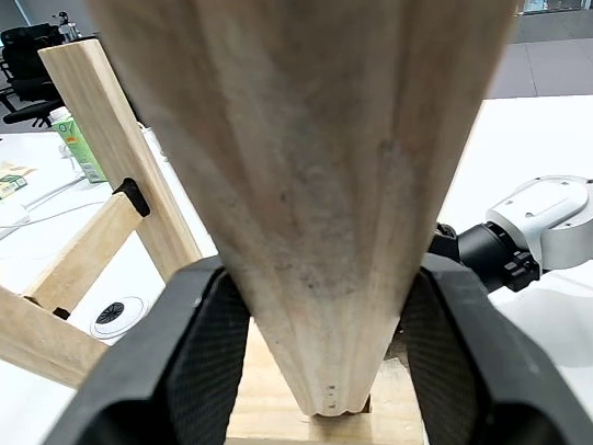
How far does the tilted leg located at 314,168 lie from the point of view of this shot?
5.2 cm
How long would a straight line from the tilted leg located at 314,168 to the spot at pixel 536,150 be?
54.3 cm
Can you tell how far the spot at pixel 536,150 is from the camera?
46.1 cm
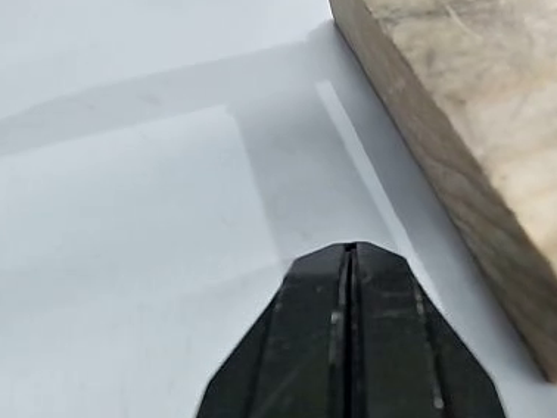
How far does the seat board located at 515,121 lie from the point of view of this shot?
8.4 cm
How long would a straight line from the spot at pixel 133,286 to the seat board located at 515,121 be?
9.2 cm
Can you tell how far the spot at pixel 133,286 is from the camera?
11.0 cm
